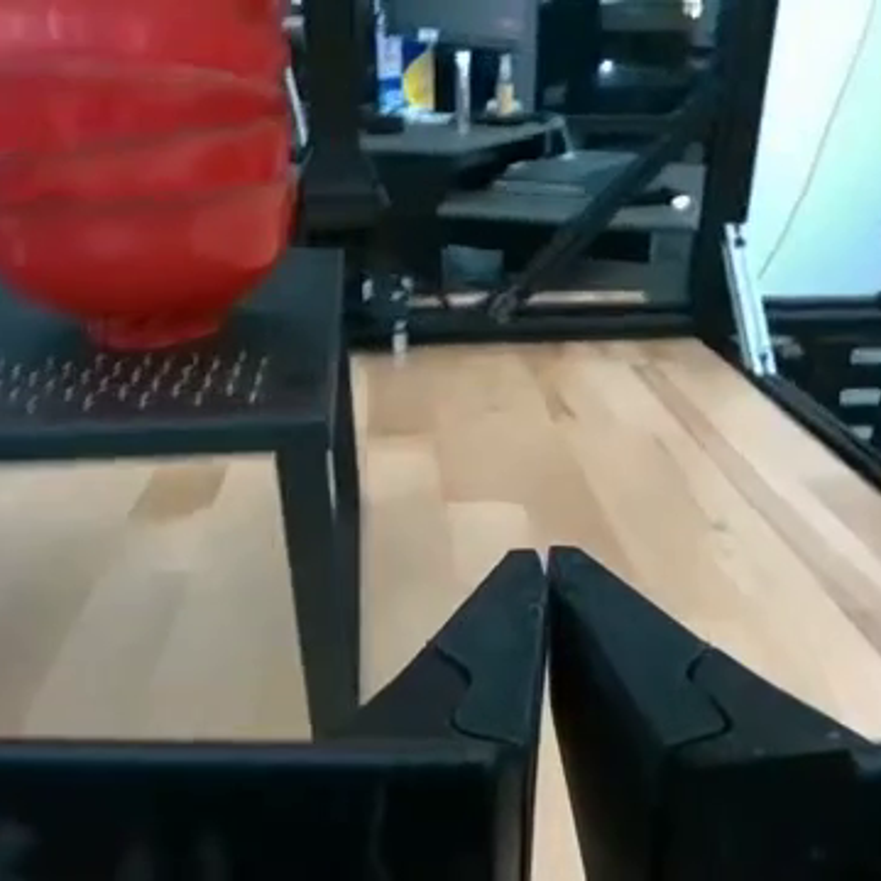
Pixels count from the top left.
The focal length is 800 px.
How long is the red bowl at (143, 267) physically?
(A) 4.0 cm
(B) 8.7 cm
(B) 8.7 cm

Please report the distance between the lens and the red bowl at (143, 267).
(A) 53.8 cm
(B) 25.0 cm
(B) 25.0 cm

